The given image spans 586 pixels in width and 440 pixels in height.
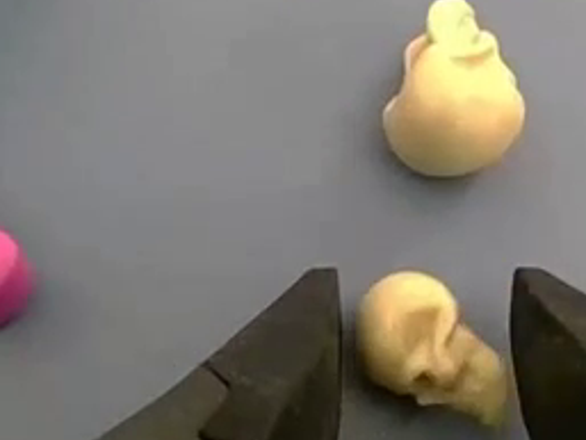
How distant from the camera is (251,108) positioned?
0.128 meters

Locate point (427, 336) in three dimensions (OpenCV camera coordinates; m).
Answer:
(0.019, 0.016, 0.102)

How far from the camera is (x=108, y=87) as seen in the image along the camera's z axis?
0.127 metres

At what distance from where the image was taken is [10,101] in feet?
0.408

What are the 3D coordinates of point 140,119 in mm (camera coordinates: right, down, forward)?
(-25, -17, 125)

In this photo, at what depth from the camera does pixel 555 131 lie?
0.132 meters

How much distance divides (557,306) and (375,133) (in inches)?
1.96

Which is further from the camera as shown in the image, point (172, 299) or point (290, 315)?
point (172, 299)

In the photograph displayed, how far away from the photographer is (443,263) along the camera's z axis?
117mm

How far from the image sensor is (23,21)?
0.132 metres

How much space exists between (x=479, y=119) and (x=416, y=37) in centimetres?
3.4

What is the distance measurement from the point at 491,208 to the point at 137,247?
2.26 inches

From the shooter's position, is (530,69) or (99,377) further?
(530,69)

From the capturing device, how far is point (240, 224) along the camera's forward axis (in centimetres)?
11.7

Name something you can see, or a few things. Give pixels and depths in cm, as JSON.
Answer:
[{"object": "cream skull trinket", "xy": [429, 349], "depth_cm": 10.2}]

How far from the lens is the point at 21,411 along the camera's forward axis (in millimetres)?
102

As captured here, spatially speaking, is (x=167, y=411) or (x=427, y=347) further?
(x=427, y=347)

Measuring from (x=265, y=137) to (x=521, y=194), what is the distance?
0.045 meters
